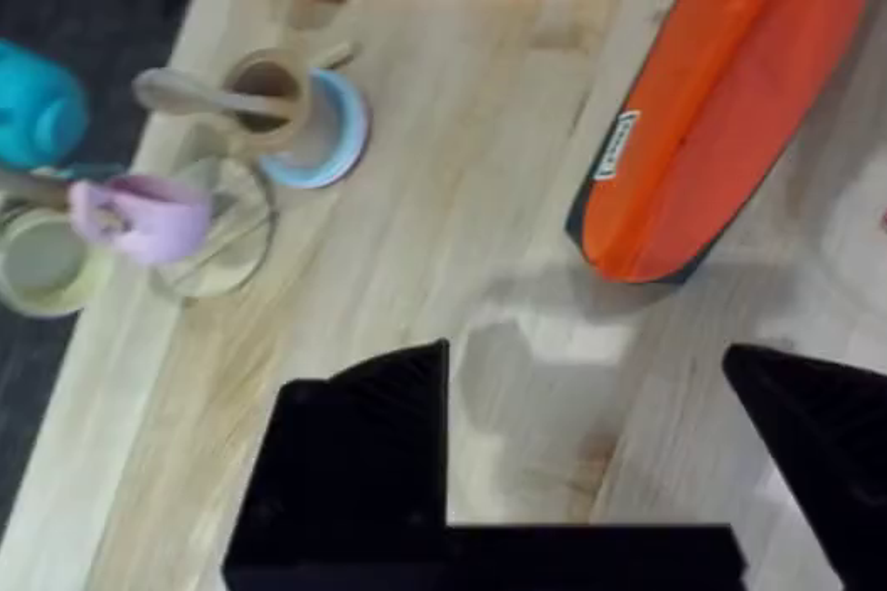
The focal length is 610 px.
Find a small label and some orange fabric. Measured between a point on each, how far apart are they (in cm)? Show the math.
Small label: pixel (625, 125), depth ≈ 32.2 cm
Orange fabric: pixel (744, 58), depth ≈ 27.3 cm
Offset in the image plane ≈ 4.2 cm
Depth offset = 32.2 - 27.3 = 4.9 cm
Total distance = sqrt(offset in the image plane^2 + depth offset^2) = sqrt(4.2^2 + 4.9^2) = 6.5 cm
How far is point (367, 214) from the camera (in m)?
0.414
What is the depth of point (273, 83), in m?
0.378
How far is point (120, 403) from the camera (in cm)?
46.2
